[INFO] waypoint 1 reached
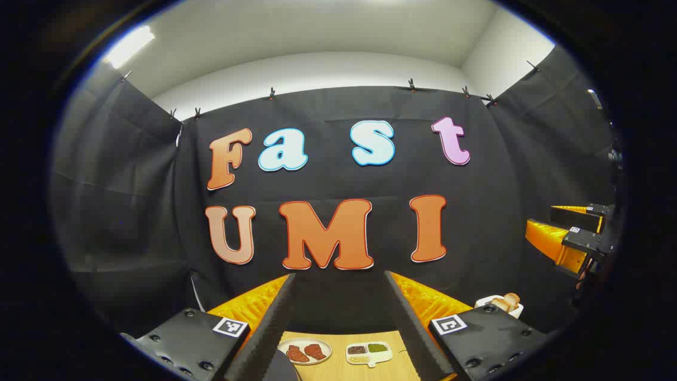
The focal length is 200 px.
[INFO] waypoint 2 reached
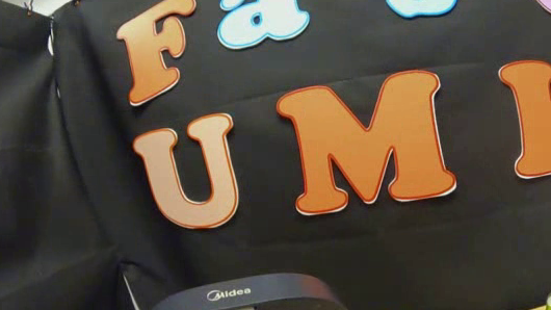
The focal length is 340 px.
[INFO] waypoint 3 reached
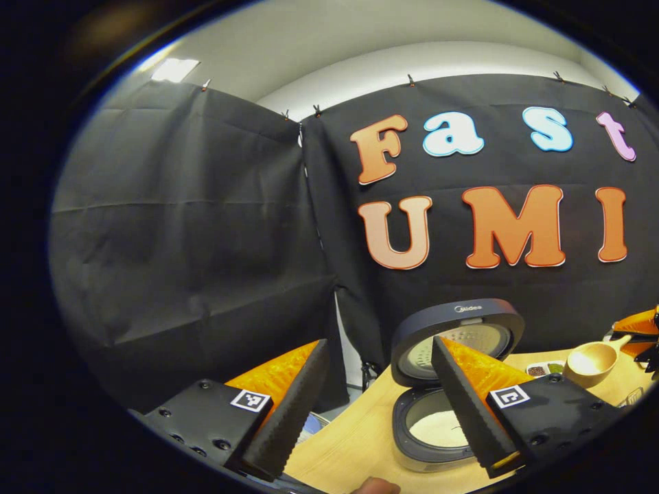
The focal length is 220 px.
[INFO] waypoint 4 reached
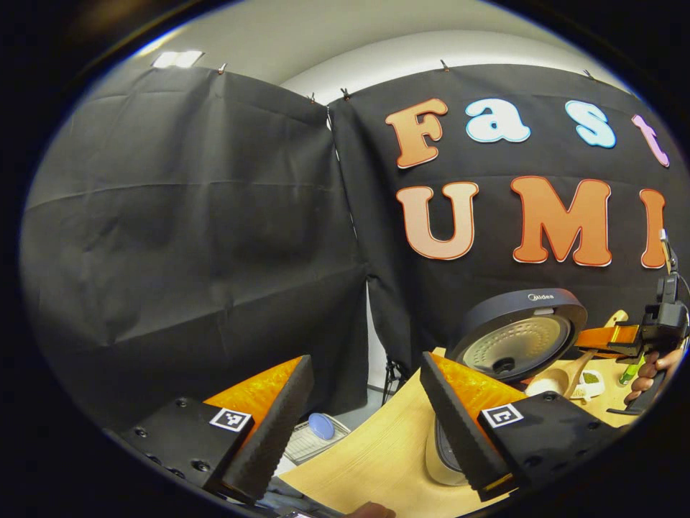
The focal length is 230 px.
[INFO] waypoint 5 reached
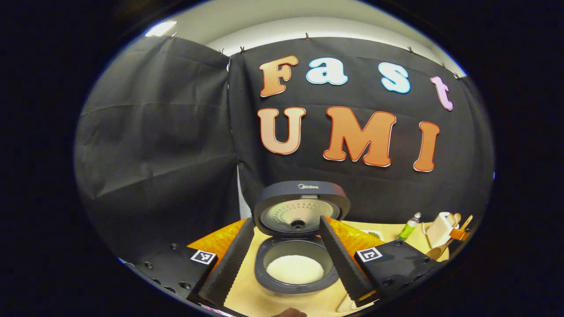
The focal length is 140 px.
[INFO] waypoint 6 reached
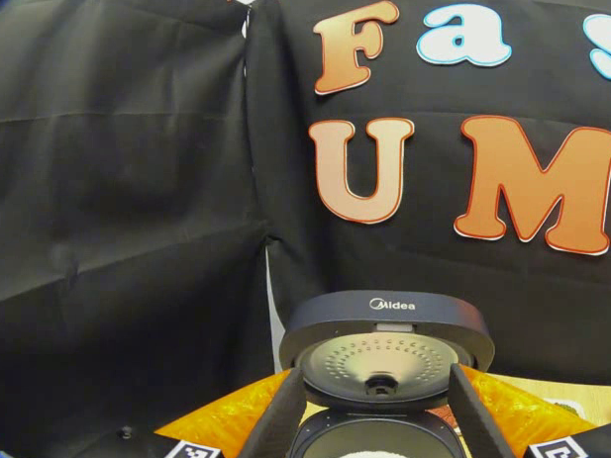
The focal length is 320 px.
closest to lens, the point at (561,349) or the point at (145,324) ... The point at (561,349).
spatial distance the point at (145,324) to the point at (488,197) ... 905mm.
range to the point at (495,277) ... 621mm.
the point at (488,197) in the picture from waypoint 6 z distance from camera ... 599mm.
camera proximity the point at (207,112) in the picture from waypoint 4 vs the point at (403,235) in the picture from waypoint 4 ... The point at (207,112) in the picture from waypoint 4.
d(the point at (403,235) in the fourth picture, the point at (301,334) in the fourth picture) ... 617mm.
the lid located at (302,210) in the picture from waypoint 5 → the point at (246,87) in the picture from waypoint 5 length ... 1026mm.
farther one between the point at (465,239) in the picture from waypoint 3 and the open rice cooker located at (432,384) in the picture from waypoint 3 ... The point at (465,239) in the picture from waypoint 3.
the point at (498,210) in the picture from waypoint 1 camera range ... 561mm.
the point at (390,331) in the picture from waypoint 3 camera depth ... 1021mm.
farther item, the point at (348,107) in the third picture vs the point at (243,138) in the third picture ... The point at (348,107) in the third picture.
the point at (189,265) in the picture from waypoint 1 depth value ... 777mm.
